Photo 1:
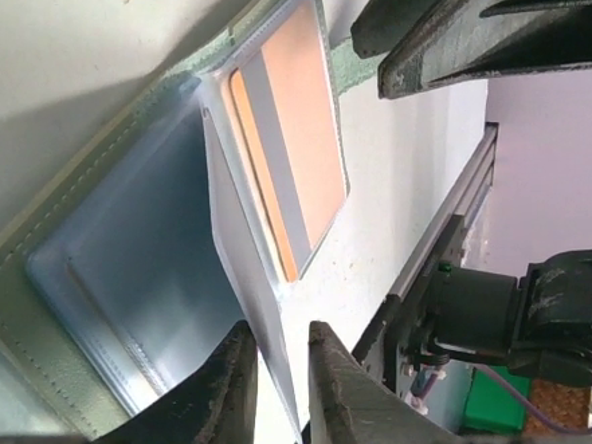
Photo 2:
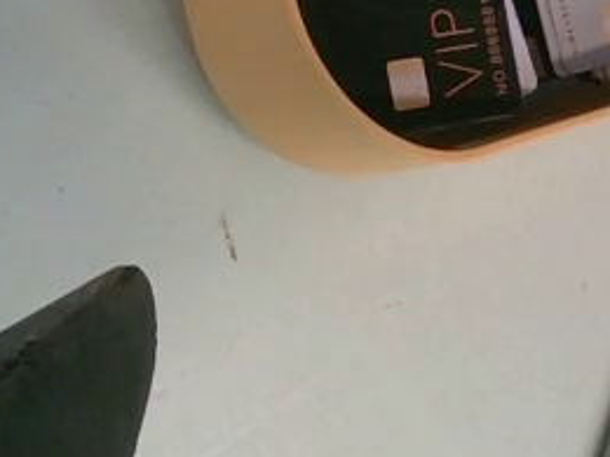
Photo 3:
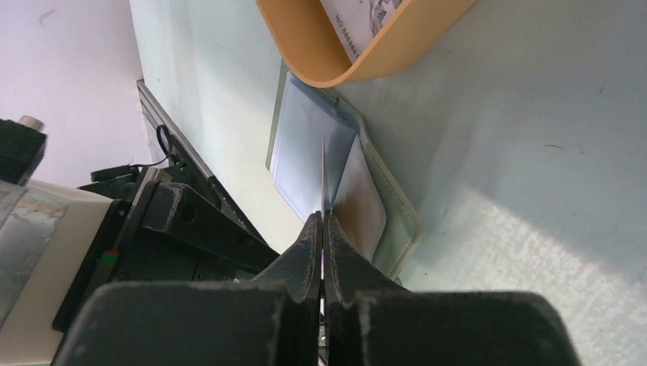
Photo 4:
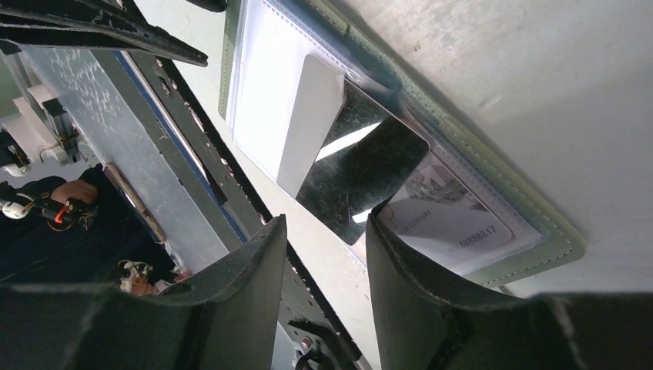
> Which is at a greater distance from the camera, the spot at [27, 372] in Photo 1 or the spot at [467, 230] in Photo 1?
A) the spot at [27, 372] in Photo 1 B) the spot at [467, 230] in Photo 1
B
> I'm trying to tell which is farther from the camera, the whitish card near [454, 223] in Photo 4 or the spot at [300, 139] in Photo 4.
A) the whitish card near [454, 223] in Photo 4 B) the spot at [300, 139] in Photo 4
B
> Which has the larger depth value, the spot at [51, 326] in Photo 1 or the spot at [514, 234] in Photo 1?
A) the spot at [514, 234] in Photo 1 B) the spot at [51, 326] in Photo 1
A
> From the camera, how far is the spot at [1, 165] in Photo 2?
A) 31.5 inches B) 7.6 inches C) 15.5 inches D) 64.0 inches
B
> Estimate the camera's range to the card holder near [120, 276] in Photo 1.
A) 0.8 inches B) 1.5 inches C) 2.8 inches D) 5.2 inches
D
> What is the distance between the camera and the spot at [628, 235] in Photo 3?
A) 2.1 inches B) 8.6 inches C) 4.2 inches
C
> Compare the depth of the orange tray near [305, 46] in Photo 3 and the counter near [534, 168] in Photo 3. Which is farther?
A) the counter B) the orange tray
B
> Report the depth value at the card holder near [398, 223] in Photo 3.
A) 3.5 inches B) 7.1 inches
B
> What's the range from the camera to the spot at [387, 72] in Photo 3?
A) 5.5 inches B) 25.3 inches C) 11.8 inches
A
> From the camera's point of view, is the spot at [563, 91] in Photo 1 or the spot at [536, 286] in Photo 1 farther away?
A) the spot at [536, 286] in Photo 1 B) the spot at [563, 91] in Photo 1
B
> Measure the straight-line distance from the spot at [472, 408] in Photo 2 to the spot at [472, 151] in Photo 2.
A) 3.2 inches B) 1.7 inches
A
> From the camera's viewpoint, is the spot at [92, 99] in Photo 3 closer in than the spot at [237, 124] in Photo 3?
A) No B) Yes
A
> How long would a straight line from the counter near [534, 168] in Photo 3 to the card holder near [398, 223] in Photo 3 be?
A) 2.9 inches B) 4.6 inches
A
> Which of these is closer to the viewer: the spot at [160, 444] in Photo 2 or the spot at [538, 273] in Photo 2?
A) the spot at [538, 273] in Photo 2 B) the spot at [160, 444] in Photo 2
B
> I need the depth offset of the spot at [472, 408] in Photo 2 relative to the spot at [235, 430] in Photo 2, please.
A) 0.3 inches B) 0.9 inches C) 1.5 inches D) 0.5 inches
C
